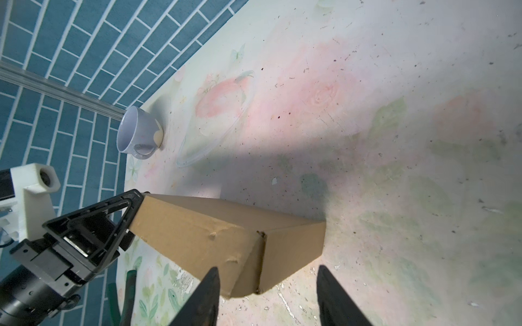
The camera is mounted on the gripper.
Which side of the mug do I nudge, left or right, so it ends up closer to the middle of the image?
left
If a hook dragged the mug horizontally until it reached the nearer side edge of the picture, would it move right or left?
left
